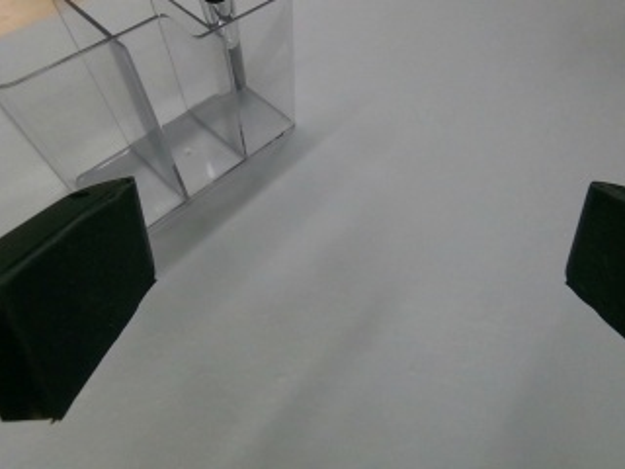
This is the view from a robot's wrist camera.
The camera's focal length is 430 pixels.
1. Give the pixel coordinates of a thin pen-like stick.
<227, 43>
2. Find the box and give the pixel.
<147, 108>
